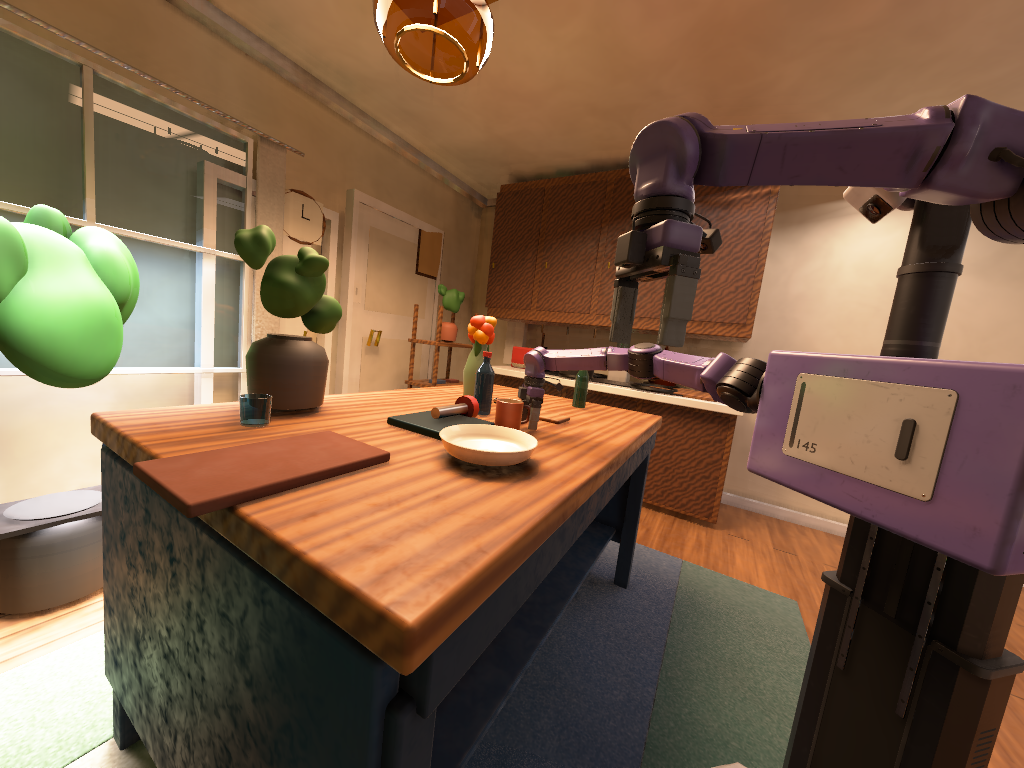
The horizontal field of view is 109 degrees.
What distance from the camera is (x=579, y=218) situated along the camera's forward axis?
10.713 feet

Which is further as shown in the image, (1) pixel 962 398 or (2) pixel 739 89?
(2) pixel 739 89

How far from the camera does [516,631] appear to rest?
1.18 metres

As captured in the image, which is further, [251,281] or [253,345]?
[251,281]

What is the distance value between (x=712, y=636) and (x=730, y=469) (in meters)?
2.01

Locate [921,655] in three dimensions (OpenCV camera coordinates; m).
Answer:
(0.673, 0.446, 0.597)

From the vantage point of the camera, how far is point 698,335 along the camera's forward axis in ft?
9.71

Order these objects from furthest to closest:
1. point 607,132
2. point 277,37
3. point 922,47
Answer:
point 607,132 → point 277,37 → point 922,47

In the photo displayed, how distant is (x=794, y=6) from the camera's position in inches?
65.81

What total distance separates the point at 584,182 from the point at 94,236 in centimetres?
315.7

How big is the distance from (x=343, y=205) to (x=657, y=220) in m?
3.26

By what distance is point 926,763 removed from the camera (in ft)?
1.91

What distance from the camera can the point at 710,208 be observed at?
2.75 metres

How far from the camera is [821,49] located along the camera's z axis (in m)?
1.88

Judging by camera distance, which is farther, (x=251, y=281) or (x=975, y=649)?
(x=251, y=281)

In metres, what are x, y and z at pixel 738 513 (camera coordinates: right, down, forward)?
(1.934, 1.106, 3.101)

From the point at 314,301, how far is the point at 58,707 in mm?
1405

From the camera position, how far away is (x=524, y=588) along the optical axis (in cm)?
62.4

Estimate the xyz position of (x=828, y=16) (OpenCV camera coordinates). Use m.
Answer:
(1.482, -1.720, 1.700)

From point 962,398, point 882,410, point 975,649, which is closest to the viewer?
point 962,398

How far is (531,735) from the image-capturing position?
3.736 feet

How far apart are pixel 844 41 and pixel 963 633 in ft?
8.63

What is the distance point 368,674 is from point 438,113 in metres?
3.43
